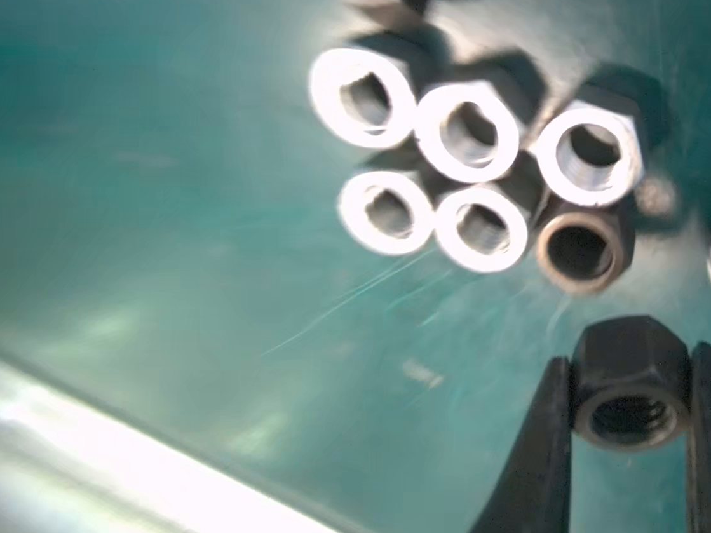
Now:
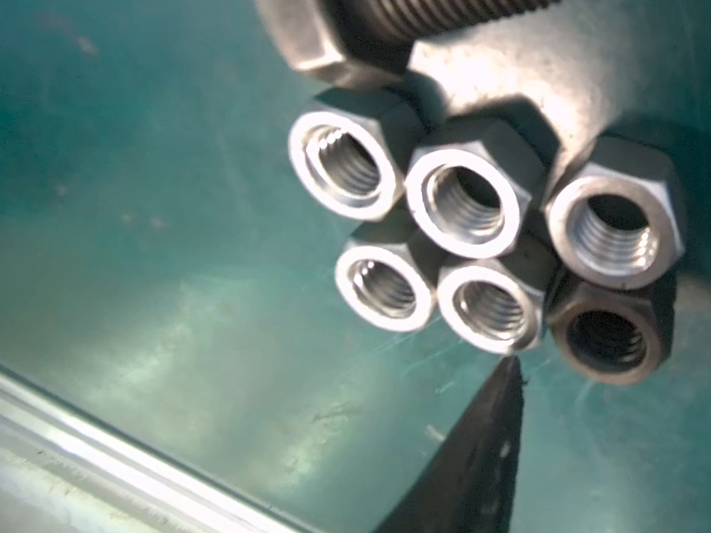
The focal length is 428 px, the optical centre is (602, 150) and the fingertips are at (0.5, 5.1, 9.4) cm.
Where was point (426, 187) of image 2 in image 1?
[439, 118]
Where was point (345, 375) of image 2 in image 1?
[328, 316]
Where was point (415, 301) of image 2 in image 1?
[412, 227]
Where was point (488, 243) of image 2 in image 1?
[487, 168]
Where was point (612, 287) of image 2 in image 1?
[587, 205]
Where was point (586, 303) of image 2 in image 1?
[565, 219]
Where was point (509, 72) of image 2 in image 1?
[510, 28]
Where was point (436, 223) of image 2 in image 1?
[442, 150]
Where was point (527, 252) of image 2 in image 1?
[516, 182]
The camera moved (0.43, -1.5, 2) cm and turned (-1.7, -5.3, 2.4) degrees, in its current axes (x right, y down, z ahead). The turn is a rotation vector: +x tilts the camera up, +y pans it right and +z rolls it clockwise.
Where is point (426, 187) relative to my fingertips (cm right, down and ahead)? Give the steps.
Match in image 1: (439, 118)
Lens distortion: small
Corrected for the turn = (439, 118) rotated by (1.7, 5.3, -2.4) degrees = (481, 112)
Disparity in y = 112 - 187 = -75 px
Pixels from centre = 112 - 150 = -38 px
Depth = (focal length × move down - pixels from centre × move ahead) / disparity = (428 × (-1.5) - (-38) × 2) / (-75) = (-642 - (-76)) / (-75) = -566 / (-75) = 7.5 cm
Right of the camera = (x - centre x) × depth / focal length = (426 - 602) × 7.5 / 428 = -3.1 cm
Down from the camera = (y - centre y) × depth / focal length = (187 - 150) × 7.5 / 428 = 0.6 cm
From the fingertips = (right, down, depth) - fingertips = (-3.1, 0.6, 7.5) - (0.5, 5.1, 9.4) = (-3.6, -4.5, -1.9) cm
Is that point where the fingertips would close? no
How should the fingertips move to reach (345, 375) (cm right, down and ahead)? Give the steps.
Match in image 1: (328, 316)
Lens distortion: small
Corrected for the turn = (328, 316) rotated by (1.7, 5.3, -2.4) degrees = (390, 303)
Disparity in y = 303 - 375 = -72 px
Pixels from centre = 303 - 150 = 153 px
Depth = (focal length × move down - pixels from centre × move ahead) / disparity = (428 × (-1.5) - 153 × 2) / (-72) = (-642 - 306) / (-72) = -948 / (-72) = 13.2 cm
Right of the camera ≈ -8.0 cm
Down from the camera ≈ 6.5 cm
From the fingertips = (right, down, depth) - fingertips = (-8.0, 6.5, 13.2) - (0.5, 5.1, 9.4) = (-8.5, 1.4, 3.8) cm
Is that point where the fingertips would close? no
